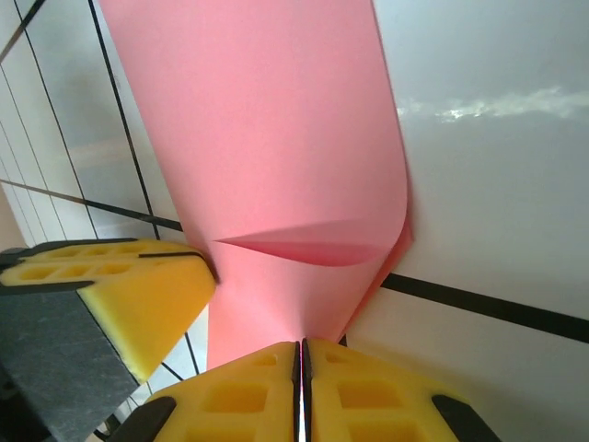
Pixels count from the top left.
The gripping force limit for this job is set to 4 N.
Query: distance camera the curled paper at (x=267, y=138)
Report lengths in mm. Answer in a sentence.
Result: Seen from the camera, the curled paper at (x=267, y=138) lies at a depth of 89 millimeters.
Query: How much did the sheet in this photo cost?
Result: The photo can't show what it cost.
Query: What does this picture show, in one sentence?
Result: It shows yellow gripper fingers close to a folded piece of pink paper on a shiny white surface with black lines.
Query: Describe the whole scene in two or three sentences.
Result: A sheet of pink paper, folded and creased, lies on a glossy white surface marked with dark lines. Yellow gripper fingers with black edges reach in from the bottom of the view. Another yellow and black piece, attached to something dark, is at the left.
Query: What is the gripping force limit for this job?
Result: 4 N
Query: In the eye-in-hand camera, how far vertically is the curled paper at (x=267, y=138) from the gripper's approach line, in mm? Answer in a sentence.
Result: The up/down move of the end effector in its own frame that lines it up with the curled paper at (x=267, y=138) is 51 millimeters up.
